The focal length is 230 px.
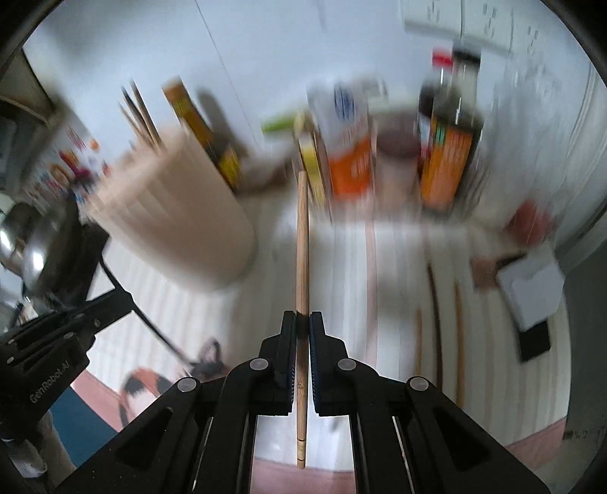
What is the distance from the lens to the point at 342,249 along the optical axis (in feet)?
0.953

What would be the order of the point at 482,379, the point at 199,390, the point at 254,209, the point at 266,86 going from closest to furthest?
the point at 199,390 → the point at 482,379 → the point at 266,86 → the point at 254,209

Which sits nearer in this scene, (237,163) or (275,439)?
(275,439)

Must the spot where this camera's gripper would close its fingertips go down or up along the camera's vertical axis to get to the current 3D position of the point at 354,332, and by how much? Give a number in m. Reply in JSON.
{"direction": "down", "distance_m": 0.045}

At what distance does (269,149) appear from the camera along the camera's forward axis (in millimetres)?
349

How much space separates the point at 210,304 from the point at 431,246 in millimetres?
297

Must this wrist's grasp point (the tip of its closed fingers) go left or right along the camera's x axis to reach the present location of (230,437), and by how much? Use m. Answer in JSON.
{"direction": "left", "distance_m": 0.021}

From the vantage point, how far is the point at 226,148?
13.68 inches

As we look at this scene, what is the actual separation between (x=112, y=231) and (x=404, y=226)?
337mm

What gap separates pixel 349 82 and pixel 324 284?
0.261m

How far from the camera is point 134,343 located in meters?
0.278

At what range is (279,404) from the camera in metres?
0.064

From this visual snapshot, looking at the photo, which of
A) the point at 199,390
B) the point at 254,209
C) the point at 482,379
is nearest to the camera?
the point at 199,390

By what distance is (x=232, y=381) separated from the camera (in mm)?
66

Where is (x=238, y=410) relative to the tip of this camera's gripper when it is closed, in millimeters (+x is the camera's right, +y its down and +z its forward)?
(-21, 6, -76)

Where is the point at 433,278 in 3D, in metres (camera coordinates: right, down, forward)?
(0.149, 0.025, 0.251)

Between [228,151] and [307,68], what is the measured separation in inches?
7.61

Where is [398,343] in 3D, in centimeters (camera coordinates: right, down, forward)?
(9.6, 9.2, 22.6)

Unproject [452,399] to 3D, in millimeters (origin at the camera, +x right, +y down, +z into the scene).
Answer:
(155, 153, 182)

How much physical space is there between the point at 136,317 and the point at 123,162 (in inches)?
10.04

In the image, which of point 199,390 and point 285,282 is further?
point 285,282

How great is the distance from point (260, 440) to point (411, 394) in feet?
0.755

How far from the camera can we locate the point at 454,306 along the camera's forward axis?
23.0 centimetres

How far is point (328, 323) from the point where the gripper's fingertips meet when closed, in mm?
130

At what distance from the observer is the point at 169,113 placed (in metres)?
0.269

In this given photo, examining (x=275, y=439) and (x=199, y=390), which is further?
(x=275, y=439)

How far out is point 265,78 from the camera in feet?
0.773
